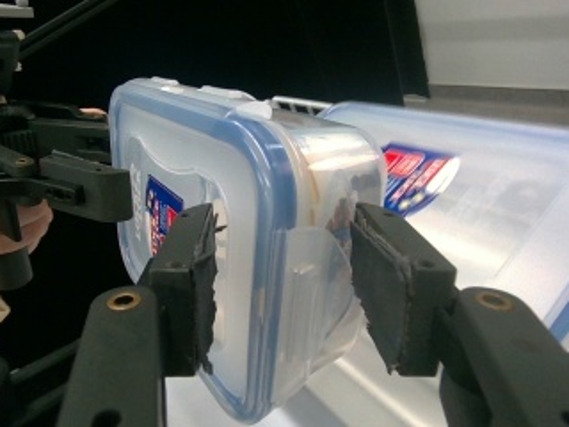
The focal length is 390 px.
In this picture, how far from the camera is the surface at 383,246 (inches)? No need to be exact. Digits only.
3
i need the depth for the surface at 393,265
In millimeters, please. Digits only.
79
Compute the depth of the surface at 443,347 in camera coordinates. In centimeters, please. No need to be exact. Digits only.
7
